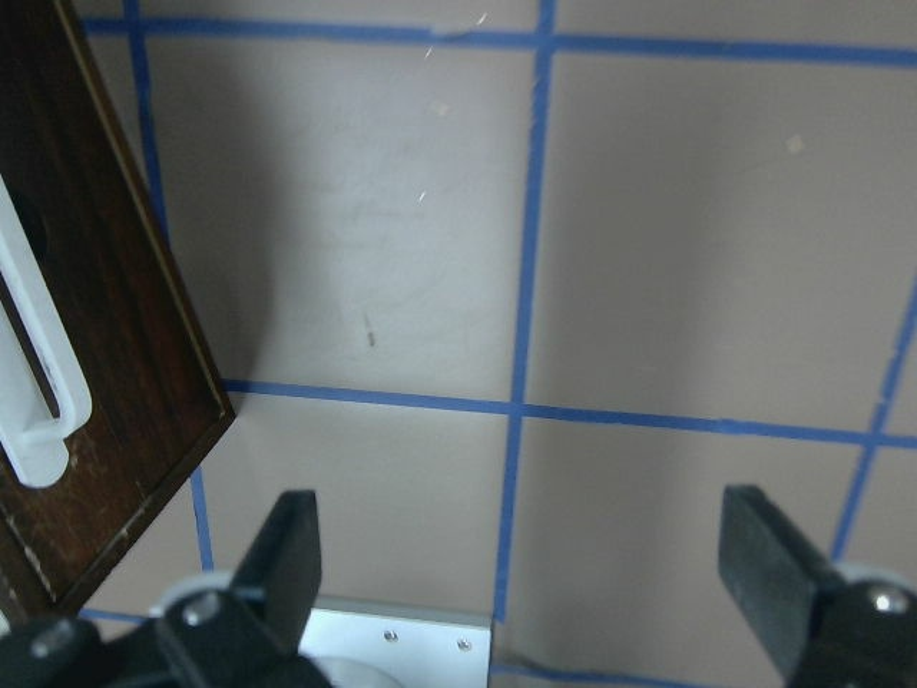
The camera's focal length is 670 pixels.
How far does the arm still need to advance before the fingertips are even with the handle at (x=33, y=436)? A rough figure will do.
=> 0.13 m forward.
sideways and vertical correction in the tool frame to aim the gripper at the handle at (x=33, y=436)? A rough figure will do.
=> You'd move 0.21 m to the left and 0.03 m down.
